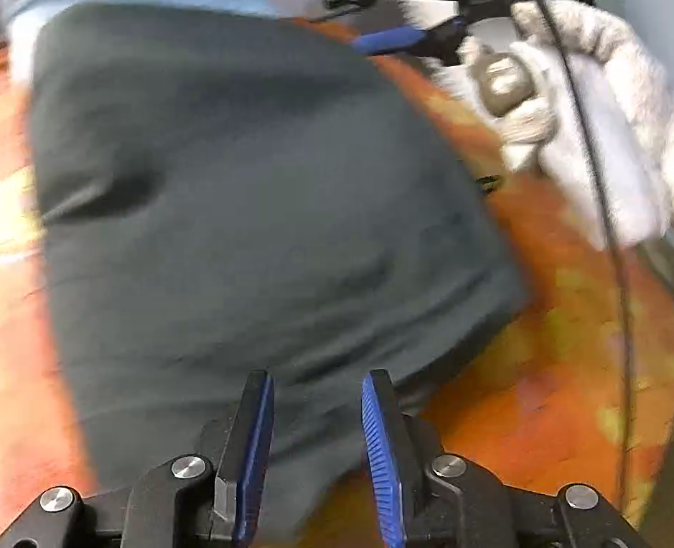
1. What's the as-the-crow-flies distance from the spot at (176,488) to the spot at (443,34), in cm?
approx. 30.3 cm
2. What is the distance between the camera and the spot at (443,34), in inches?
approx. 10.5 in
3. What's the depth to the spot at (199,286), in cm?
approx. 16.8 cm
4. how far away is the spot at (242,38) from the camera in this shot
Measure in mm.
approx. 234 mm
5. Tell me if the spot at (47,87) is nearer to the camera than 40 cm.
yes
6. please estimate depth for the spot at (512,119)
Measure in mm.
approx. 199 mm
